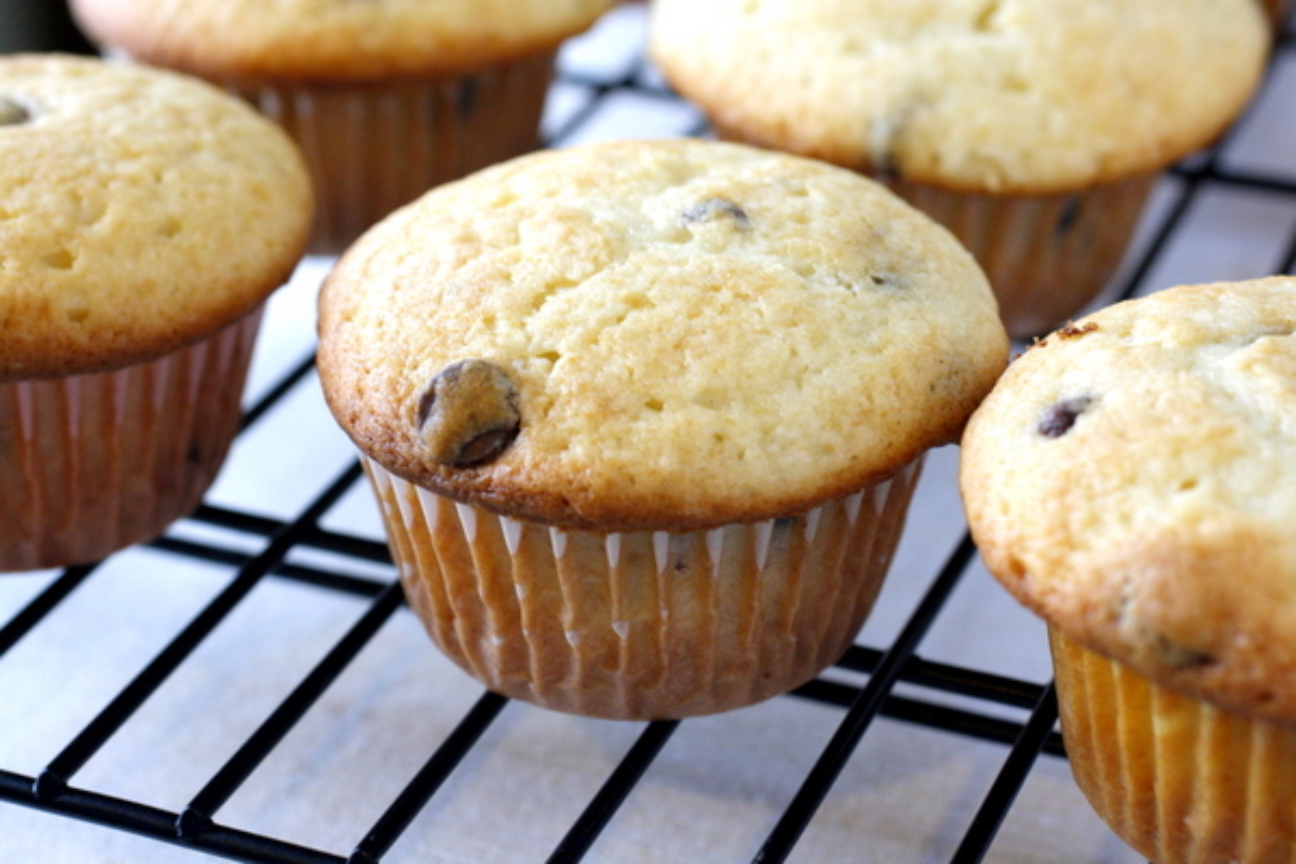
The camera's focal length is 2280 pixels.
Can you tell if the chocolate chip at x=469, y=413 is more than 23 in away from the camera?
no
How far away does the muffin at x=651, y=411 sit from the point where this was shot? I need it in inches. Roughly is fine. Leave out the unit.
10
Work out how far the pleated paper cup at x=642, y=599 is from the camera's viewpoint. I need it in inches. Roughly is fine. Leave out the unit.
10
Tell me the distance from the camera to the spot at x=70, y=353. I need it in inches. Roughly is fine. Leave out the unit.
11
How far does the spot at x=774, y=197 lie from the point of view of this shot? I need it in inches. Roughly is fine. Leave out the unit.
11
Looking at this photo, what's the depth of the spot at x=1245, y=325? I need it in inches. Roughly is fine. Leave out the unit.
10
The spot at x=98, y=260 is how far from the camera? I need it in inches. Roughly is fine. Leave out the unit.
11
